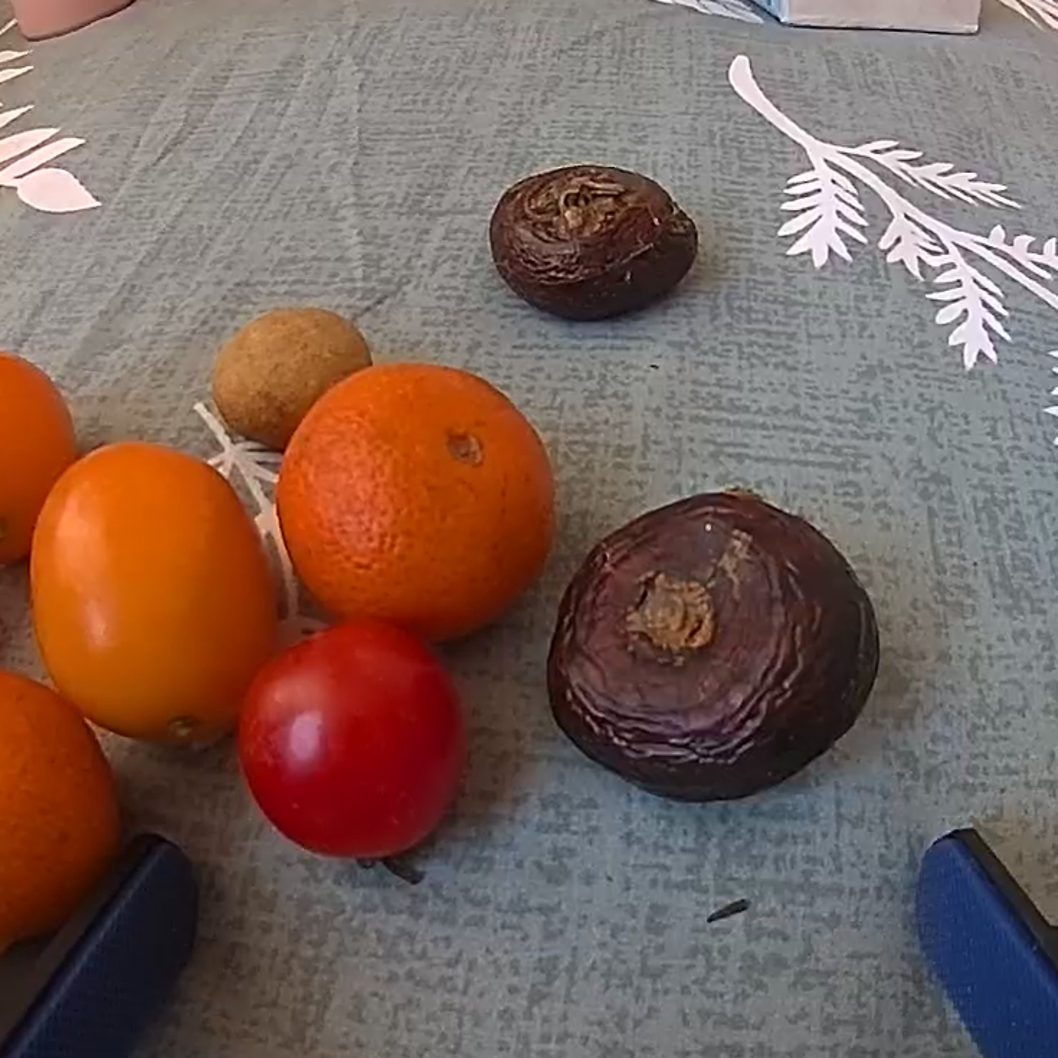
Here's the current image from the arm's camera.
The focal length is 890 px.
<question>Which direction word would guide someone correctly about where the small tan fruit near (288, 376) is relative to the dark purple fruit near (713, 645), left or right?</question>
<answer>Left.</answer>
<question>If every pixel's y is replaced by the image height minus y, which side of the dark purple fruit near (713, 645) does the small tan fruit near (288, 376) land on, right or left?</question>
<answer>Left.</answer>
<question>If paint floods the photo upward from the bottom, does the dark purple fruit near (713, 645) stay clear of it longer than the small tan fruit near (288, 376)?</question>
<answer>No.</answer>
